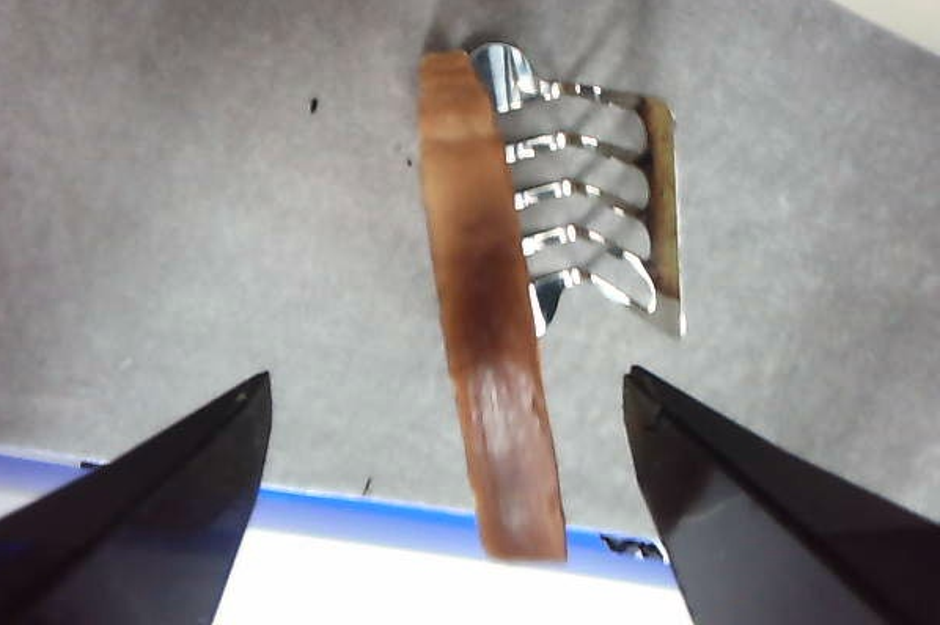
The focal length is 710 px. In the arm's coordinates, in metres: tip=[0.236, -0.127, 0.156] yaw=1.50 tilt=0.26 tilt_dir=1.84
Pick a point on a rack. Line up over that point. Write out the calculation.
Rack: at (662, 204)
Going straight down, the gripper lands at: (352, 224)
Error right in the picture ≈ 0.098 m
Error up in the picture ≈ 0.011 m
Picture right, in the arm's axes = (cos(yaw), sin(yaw)) = (cos(1.50), sin(1.50)) = (0.071, 0.997)
Picture up, in the arm's axes = (-sin(yaw), cos(yaw)) = (-0.997, 0.071)
Move = error right × picture right + error up × picture up = 0.098 × (0.071, 0.997) + 0.011 × (-0.997, 0.071) = (-0.004, 0.098) m
New position = tip + move = (0.236, -0.127) + (-0.004, 0.098) = (0.232, -0.029) m
Length of the move = √((-0.004)² + 0.098²) = 0.098 m
Lined up already (within 0.02 m)? 0.098 ≥ 0.02, so no
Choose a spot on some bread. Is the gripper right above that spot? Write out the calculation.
Bread: at (484, 294)
Going straight down, the gripper lands at: (352, 224)
Error right in the picture ≈ 0.010 m
Error up in the picture ≈ 0.018 m, ignoring height (the point only appears below the landing spot because of the viewpoint)
Picture right, in the arm's axes = (cos(yaw), sin(yaw)) = (cos(1.50), sin(1.50)) = (0.071, 0.997)
Picture up, in the arm's axes = (-sin(yaw), cos(yaw)) = (-0.997, 0.071)
Move = error right × picture right + error up × picture up = 0.010 × (0.071, 0.997) + 0.018 × (-0.997, 0.071) = (-0.017, 0.011) m
New position = tip + move = (0.236, -0.127) + (-0.017, 0.011) = (0.219, -0.116) m
Length of the move = √((-0.017)² + 0.011²) = 0.02025 m
Lined up (within 0.02 m)? 0.02025 ≥ 0.02, so no
